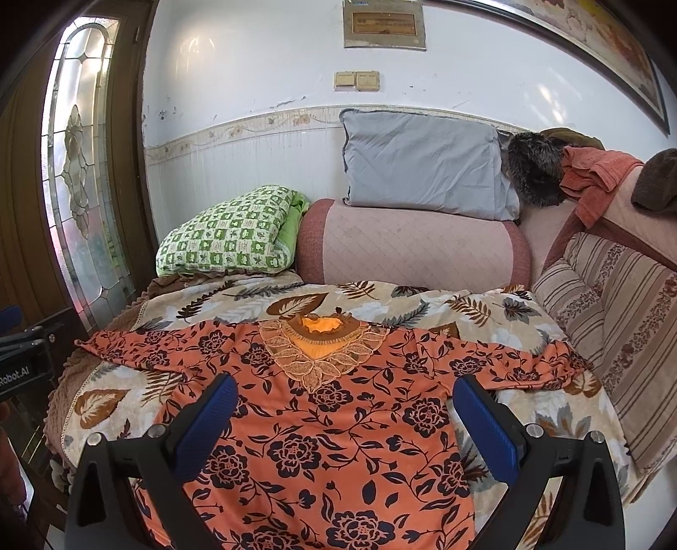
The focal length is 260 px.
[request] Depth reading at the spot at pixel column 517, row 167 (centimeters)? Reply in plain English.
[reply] Looks like 71.3 centimeters.
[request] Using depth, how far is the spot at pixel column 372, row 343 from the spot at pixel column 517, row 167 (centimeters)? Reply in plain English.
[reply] Close to 83.7 centimeters.
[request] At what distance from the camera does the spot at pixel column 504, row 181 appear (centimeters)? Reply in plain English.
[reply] Roughly 75.7 centimeters from the viewpoint.
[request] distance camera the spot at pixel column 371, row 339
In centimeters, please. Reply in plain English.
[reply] Approximately 54.7 centimeters.
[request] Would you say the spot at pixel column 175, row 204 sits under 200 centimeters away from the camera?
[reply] Yep
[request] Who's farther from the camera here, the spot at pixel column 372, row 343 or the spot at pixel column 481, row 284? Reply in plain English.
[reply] The more distant is the spot at pixel column 481, row 284.
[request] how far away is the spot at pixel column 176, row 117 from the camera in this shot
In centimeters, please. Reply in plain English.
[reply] I'd say 84.2 centimeters.
